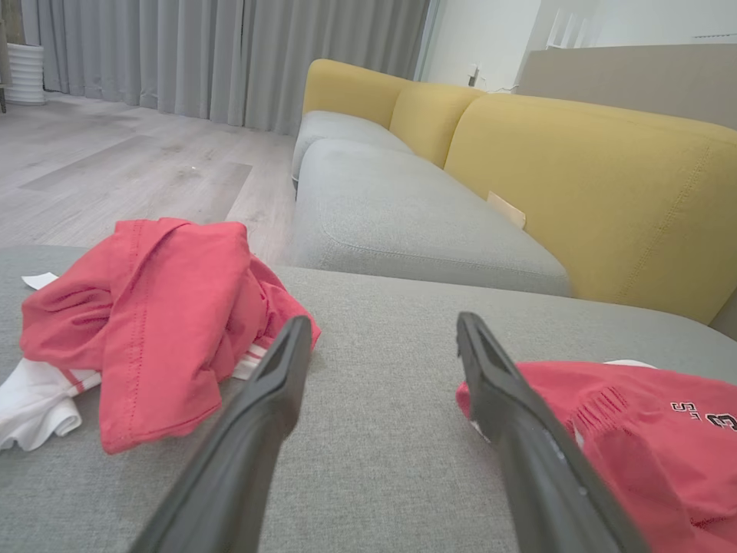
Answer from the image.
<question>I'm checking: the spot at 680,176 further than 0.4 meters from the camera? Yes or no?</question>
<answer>yes</answer>
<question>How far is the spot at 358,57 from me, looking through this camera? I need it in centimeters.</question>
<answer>about 334.5 centimeters</answer>
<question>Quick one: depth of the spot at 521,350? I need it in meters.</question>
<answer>about 0.360 meters</answer>
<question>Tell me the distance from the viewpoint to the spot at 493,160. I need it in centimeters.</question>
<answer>about 126.0 centimeters</answer>
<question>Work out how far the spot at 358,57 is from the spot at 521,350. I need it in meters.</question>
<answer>about 3.593 meters</answer>
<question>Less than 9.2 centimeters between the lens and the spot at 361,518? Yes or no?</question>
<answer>no</answer>
